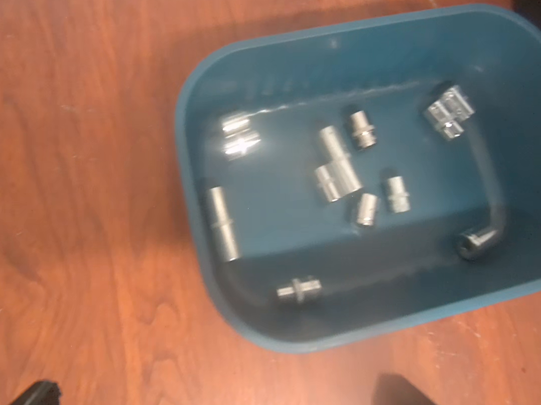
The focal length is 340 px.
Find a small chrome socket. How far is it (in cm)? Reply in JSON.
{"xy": [300, 292], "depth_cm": 22.3}
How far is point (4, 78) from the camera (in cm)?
25.5
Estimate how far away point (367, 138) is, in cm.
25.3
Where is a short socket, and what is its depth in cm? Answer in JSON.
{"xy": [364, 131], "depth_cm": 25.3}
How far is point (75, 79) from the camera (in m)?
0.258
